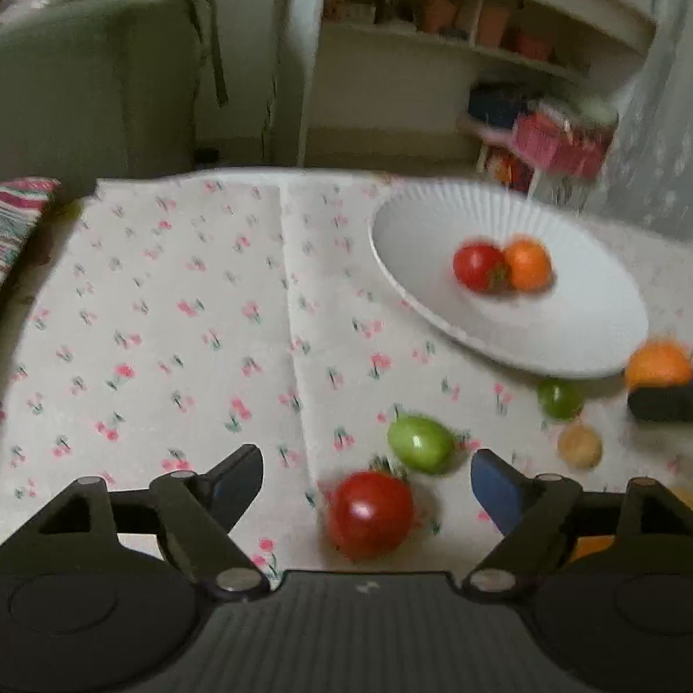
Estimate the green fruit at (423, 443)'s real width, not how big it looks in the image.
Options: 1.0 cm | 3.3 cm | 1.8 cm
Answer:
3.3 cm
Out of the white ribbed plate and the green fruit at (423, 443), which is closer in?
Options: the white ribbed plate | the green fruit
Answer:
the green fruit
